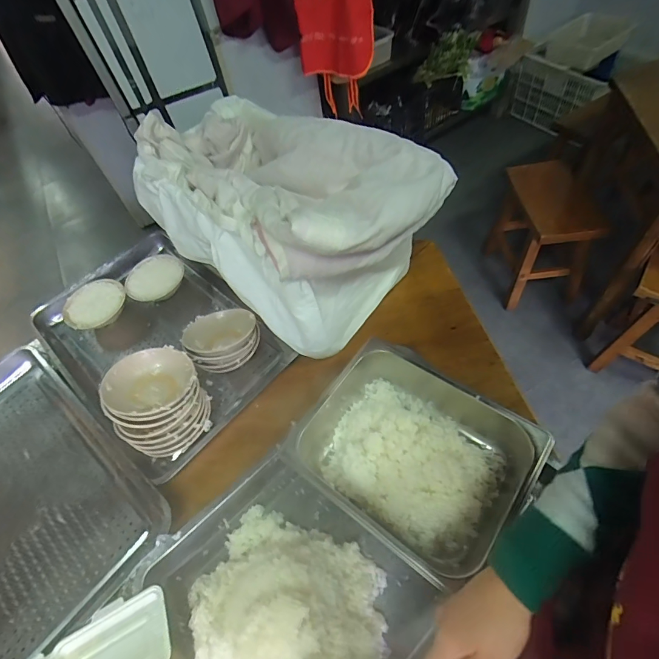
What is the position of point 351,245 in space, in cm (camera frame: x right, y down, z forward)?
(3.0, -11.4, 53.0)

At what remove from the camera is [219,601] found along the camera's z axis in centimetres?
53.8

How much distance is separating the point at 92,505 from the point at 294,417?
1.280 feet

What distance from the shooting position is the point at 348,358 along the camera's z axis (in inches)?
31.88

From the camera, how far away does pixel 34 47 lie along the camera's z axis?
1520 millimetres

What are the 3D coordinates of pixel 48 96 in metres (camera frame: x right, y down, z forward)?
(-1.225, -1.016, 1.700)

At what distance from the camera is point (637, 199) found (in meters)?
1.57

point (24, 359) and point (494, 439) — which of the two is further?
point (24, 359)

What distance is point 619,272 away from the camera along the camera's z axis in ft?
4.75

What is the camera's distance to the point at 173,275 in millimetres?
949

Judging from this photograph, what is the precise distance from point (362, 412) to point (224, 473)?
28.0cm

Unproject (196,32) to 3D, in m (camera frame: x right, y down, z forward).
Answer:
(-0.490, -1.092, 1.433)

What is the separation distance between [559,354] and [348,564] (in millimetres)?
1444

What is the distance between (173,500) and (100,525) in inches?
5.74

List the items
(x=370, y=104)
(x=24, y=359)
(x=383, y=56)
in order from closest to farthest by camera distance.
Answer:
(x=24, y=359) → (x=383, y=56) → (x=370, y=104)

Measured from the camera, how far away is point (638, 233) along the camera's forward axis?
162.0 cm

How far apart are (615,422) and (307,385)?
0.53 m

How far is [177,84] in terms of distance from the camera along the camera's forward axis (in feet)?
4.95

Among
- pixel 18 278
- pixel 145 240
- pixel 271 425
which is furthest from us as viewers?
pixel 18 278

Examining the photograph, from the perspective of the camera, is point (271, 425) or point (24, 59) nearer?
point (271, 425)

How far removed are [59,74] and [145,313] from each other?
1388mm

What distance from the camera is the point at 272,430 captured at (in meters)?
0.76

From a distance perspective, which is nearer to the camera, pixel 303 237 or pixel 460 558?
pixel 303 237
